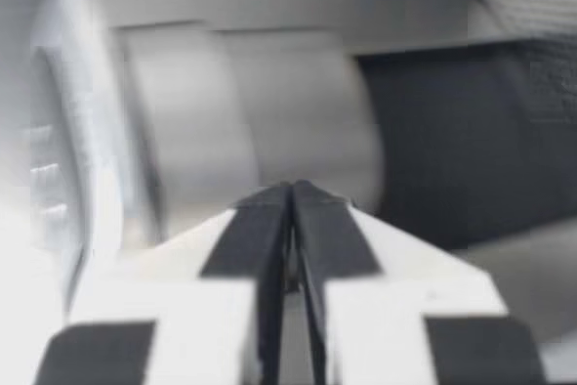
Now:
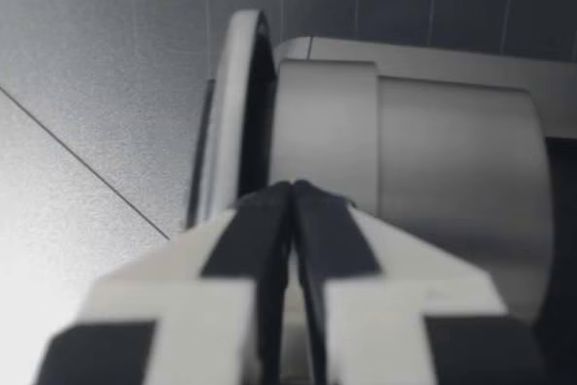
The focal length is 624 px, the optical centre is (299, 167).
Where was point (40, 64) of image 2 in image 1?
out of view
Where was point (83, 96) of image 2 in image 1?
out of view
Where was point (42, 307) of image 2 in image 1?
out of view
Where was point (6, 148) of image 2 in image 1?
out of view
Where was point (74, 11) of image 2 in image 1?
out of view
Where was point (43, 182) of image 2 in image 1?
out of view
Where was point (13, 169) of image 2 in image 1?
out of view
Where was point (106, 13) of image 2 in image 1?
out of view
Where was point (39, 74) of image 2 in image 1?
out of view
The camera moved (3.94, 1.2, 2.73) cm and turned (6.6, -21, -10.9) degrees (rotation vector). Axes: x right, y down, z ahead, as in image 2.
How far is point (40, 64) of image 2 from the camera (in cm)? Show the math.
In image 1: out of view, so can't triangulate
Depth ≈ 42.7 cm
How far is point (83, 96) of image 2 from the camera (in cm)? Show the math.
In image 1: out of view, so can't triangulate
Depth ≈ 43.5 cm
